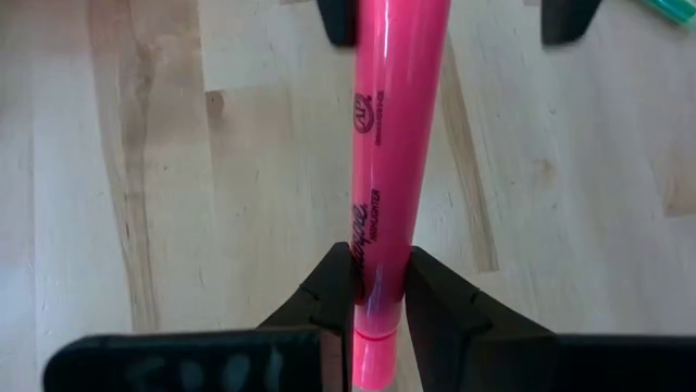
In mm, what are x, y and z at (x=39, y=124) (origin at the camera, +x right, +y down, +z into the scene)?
(-158, -38, 177)

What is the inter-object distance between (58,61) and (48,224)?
0.085m

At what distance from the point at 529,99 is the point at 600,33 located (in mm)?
56

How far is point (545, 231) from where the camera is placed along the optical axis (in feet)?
0.557

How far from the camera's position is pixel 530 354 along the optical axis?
0.042 m

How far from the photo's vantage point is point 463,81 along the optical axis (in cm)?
18.1

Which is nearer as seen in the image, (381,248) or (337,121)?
(381,248)

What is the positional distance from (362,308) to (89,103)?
17.7 centimetres

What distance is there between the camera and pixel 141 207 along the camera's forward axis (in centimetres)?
17.1

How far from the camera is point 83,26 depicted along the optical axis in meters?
0.185

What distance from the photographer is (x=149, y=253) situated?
16.7 centimetres

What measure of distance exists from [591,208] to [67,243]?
0.255 m

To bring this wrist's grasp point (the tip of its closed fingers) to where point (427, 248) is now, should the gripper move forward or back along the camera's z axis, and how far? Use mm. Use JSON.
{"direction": "forward", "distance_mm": 59}

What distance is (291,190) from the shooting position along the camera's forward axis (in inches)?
6.79

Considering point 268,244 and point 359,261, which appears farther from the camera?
point 268,244

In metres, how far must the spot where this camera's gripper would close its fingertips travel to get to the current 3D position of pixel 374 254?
0.021

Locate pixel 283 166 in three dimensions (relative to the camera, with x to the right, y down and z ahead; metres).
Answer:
(-0.033, -0.016, 0.174)

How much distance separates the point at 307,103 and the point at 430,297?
0.430ft

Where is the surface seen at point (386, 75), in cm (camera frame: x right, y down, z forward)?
(0.7, -2.4, 6.8)

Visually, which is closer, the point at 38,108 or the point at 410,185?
the point at 410,185

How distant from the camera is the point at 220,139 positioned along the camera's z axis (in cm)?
17.6

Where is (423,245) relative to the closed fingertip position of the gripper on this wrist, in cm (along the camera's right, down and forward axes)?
(2.5, 0.3, 5.9)

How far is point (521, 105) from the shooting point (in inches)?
7.07

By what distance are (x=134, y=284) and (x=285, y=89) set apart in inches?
4.70

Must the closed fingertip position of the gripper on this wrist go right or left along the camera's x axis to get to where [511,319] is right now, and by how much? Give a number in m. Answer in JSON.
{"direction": "right", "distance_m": 0.019}
